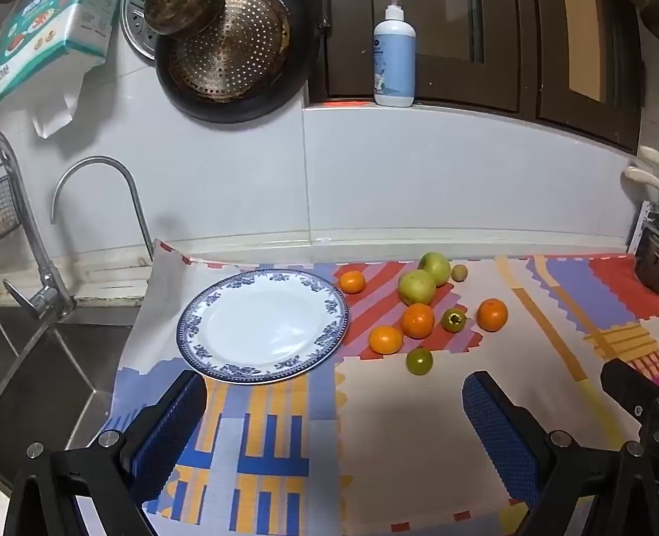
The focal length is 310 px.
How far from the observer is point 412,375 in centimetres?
30.3

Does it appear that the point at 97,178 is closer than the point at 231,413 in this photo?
No

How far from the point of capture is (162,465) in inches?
2.58

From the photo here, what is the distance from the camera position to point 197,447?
233 millimetres

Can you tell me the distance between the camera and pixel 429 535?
158 mm

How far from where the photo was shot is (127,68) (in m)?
0.326

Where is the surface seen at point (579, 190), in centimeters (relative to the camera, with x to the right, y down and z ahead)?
(46.6, -15.4, 42.8)

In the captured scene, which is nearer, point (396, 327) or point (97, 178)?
point (396, 327)

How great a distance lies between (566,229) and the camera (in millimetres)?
470

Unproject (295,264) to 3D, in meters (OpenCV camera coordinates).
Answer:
(-0.054, -0.006, 0.489)

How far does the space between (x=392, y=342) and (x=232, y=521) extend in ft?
0.782

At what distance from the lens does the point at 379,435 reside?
24.5cm

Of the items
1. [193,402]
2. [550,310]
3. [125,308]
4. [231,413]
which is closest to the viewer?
[193,402]

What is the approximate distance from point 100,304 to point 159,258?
0.679 ft

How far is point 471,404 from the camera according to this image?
9.5 cm

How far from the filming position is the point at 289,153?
0.417m

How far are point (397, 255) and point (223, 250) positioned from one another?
0.280 meters

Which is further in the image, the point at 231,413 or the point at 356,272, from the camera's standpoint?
the point at 356,272

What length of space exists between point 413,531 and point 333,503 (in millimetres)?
67

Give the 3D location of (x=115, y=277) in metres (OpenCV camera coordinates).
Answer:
(-0.410, 0.013, 0.493)

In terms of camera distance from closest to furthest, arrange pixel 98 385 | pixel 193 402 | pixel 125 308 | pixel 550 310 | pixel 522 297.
1. pixel 193 402
2. pixel 98 385
3. pixel 550 310
4. pixel 522 297
5. pixel 125 308

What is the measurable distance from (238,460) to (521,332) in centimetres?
36.2

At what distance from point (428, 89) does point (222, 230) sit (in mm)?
404
